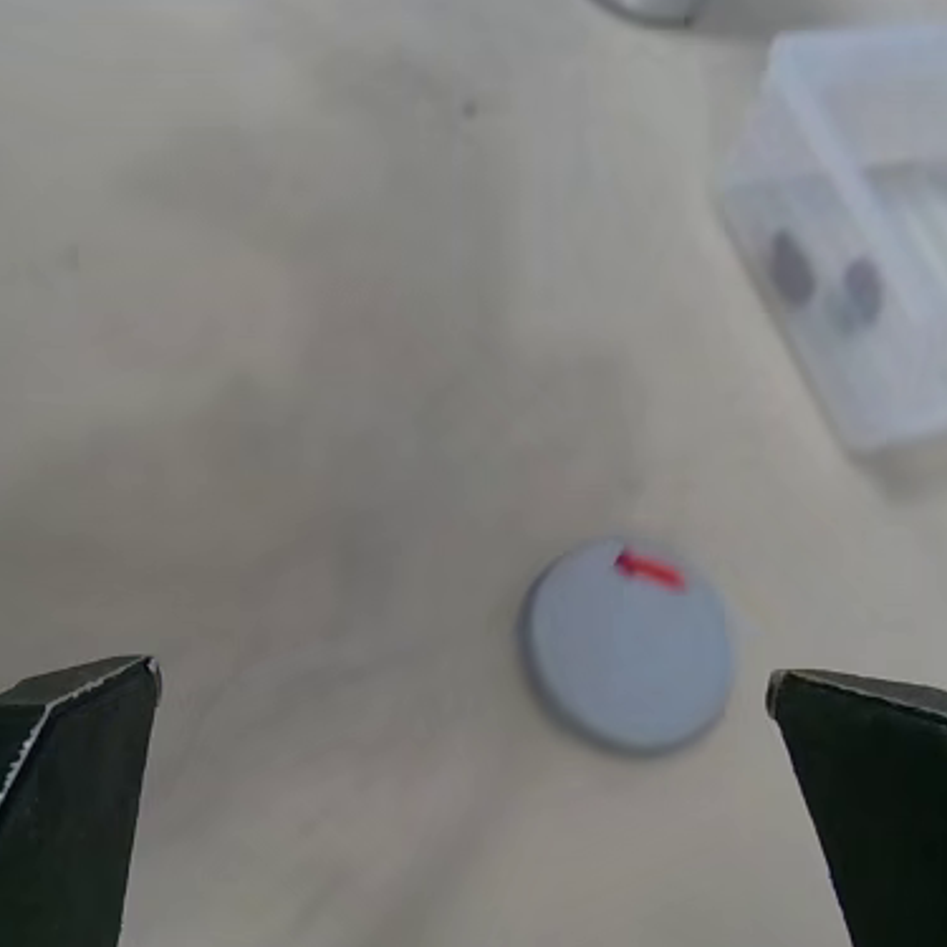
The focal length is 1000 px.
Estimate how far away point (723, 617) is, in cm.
23.6
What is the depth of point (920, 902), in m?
0.079
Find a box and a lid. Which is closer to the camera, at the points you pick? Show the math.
Box: at (945, 228), depth ≈ 30.8 cm
Lid: at (627, 645), depth ≈ 22.6 cm
Depths: 22.6 < 30.8
Closer to the camera: lid
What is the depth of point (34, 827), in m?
0.069
